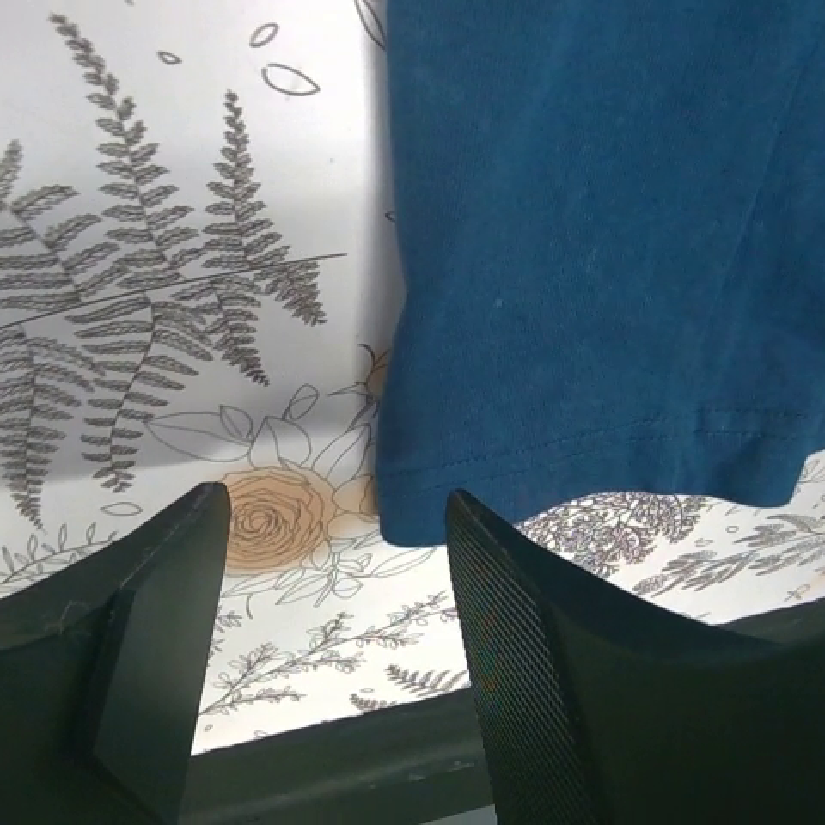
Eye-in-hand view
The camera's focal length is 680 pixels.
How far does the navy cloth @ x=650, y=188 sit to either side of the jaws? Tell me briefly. My estimate is 6.6 cm to the right.
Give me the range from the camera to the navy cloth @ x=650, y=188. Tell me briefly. Roughly 13.9 cm.
